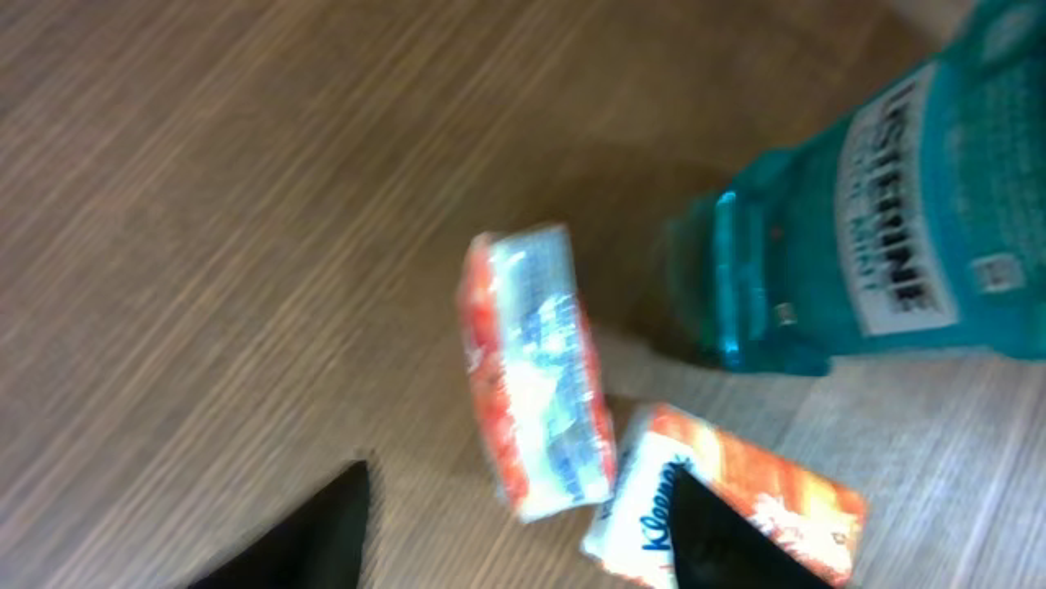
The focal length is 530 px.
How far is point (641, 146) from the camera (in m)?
0.21
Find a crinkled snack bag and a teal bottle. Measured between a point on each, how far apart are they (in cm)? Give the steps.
Crinkled snack bag: pixel (543, 418), depth: about 13.4 cm
Teal bottle: pixel (862, 251), depth: about 12.2 cm
Offset in the image plane: about 8.4 cm
Depth offset = 13.4 - 12.2 = 1.2 cm
Distance = sqrt(offset in the image plane^2 + depth offset^2) = sqrt(8.4^2 + 1.2^2) = 8.5 cm
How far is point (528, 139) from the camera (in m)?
0.20
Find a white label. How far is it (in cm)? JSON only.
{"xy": [902, 300], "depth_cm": 11.3}
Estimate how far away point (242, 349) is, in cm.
18.0
